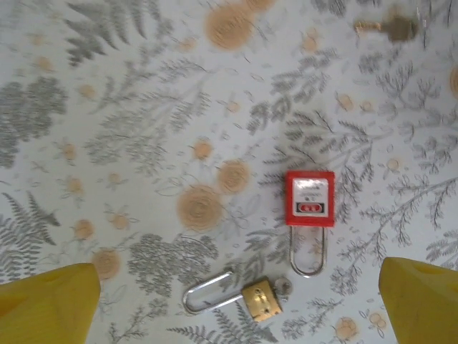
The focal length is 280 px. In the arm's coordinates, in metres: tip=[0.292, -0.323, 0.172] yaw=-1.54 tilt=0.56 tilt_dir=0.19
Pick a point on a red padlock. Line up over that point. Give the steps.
Red padlock: pixel (309, 199)
Spot straight below the gripper: (253, 228)
Gap right in the picture ≈ 0.047 m
Gap up in the picture ≈ 0.026 m
Picture right, in the arm's axes = (cos(yaw), sin(yaw)) = (cos(-1.54), sin(-1.54)) = (0.031, -1.000)
Picture up, in the arm's axes = (-sin(yaw), cos(yaw)) = (1.000, 0.031)
Move = gap right × picture right + gap up × picture up = 0.047 × (0.031, -1.000) + 0.026 × (1.000, 0.031) = (0.027, -0.046) m
New position = tip + move = (0.292, -0.323) + (0.027, -0.046) = (0.319, -0.369) m
Length of the move = √(0.027² + (-0.046)²) = 0.053 m
Lined up before moving (within 0.02 m)? 0.053 ≥ 0.02, so no
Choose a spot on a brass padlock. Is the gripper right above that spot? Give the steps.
Brass padlock: pixel (259, 299)
Spot straight below the gripper: (253, 228)
Gap right in the picture ≈ 0.004 m
Gap up in the picture ≈ -0.057 m
Picture right, in the arm's axes = (cos(yaw), sin(yaw)) = (cos(-1.54), sin(-1.54)) = (0.031, -1.000)
Picture up, in the arm's axes = (-sin(yaw), cos(yaw)) = (1.000, 0.031)
Move = gap right × picture right + gap up × picture up = 0.004 × (0.031, -1.000) + (-0.057) × (1.000, 0.031) = (-0.057, -0.006) m
New position = tip + move = (0.292, -0.323) + (-0.057, -0.006) = (0.235, -0.329) m
Length of the move = √((-0.057)² + (-0.006)²) = 0.057 m
Lined up (within 0.02 m)? 0.057 ≥ 0.02, so no
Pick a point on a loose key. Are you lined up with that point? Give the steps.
Loose key: pixel (386, 29)
Spot straight below the gripper: (253, 228)
Gap right in the picture ≈ 0.122 m
Gap up in the picture ≈ 0.175 m
Picture right, in the arm's axes = (cos(yaw), sin(yaw)) = (cos(-1.54), sin(-1.54)) = (0.031, -1.000)
Picture up, in the arm's axes = (-sin(yaw), cos(yaw)) = (1.000, 0.031)
Move = gap right × picture right + gap up × picture up = 0.122 × (0.031, -1.000) + 0.175 × (1.000, 0.031) = (0.179, -0.117) m
New position = tip + move = (0.292, -0.323) + (0.179, -0.117) = (0.471, -0.440) m
Length of the move = √(0.179² + (-0.117)²) = 0.214 m
Lined up (within 0.02 m)? 0.214 ≥ 0.02, so no
